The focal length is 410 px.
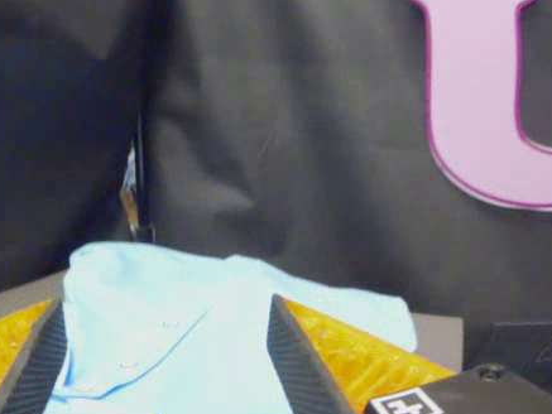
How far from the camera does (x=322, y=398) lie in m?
0.10

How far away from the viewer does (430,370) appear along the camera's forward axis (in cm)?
10.2

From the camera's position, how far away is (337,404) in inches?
3.43

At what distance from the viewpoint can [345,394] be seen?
0.302ft

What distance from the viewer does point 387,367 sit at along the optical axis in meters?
0.11

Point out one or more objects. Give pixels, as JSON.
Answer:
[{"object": "light blue shirt", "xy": [167, 413]}]
